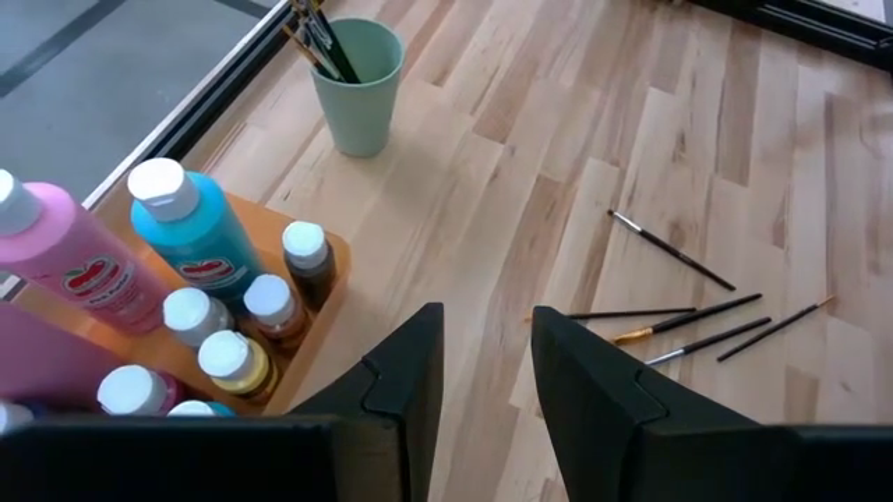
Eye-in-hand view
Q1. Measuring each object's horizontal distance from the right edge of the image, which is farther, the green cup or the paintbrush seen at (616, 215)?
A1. the green cup

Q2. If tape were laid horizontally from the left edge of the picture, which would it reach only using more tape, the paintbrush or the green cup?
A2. the paintbrush

